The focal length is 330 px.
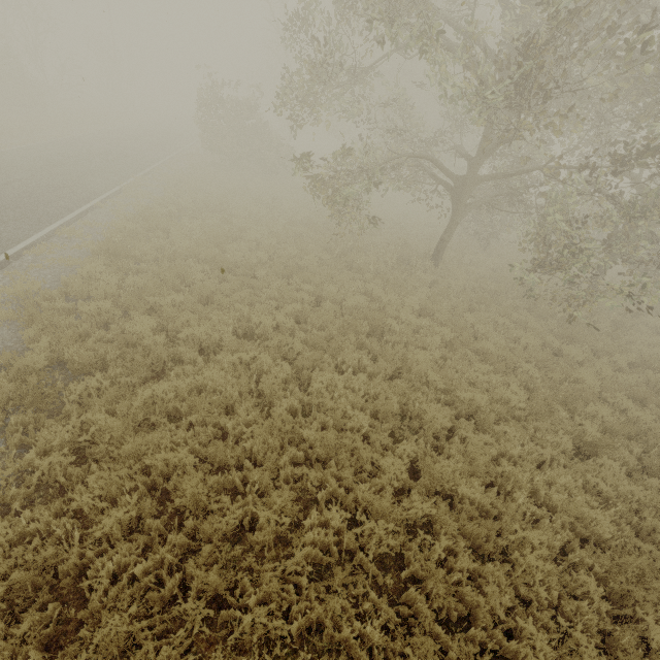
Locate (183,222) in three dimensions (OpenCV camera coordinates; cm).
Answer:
(-605, -443, 1358)

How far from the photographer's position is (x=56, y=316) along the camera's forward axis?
6.98m

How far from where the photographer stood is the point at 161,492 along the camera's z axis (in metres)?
5.11

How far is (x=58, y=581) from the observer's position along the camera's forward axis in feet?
13.3

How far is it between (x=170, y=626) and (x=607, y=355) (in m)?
13.1

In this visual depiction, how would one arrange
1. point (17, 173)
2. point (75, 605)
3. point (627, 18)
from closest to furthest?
point (75, 605)
point (627, 18)
point (17, 173)

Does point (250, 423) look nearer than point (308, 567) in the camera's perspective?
No

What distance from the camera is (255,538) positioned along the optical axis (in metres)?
4.57

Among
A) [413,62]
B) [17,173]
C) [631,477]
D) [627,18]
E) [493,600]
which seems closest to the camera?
[493,600]

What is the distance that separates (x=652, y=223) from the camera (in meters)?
12.3

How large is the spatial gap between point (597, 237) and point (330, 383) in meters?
22.7

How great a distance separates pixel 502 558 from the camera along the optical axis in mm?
5129

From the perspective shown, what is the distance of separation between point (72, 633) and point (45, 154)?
79.1 ft

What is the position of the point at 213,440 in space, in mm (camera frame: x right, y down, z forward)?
(-1908, 1823, 5426)

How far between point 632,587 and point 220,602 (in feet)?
18.6

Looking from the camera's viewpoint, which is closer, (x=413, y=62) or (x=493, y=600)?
(x=493, y=600)

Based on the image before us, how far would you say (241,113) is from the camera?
21875 mm

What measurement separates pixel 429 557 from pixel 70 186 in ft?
63.5

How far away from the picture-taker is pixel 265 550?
179 inches

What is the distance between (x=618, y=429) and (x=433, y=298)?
605 cm

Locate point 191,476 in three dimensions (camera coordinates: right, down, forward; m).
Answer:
(-1.95, 2.06, 4.63)

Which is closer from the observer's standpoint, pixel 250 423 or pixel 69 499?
pixel 69 499
